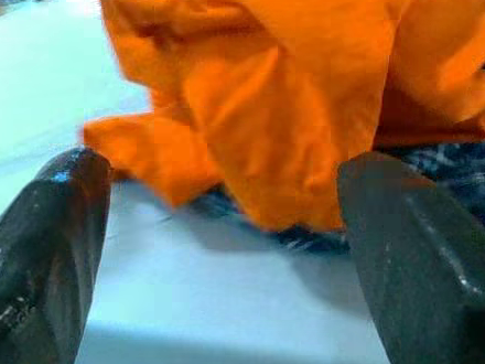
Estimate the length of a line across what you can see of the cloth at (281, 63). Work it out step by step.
Real size: about 13.9 cm
Edge pixels: (120, 63), (484, 63)
Size in the image = 484 - 120 = 364 px
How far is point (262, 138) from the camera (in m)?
0.142
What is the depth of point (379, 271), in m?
0.078
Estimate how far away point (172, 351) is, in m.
0.152
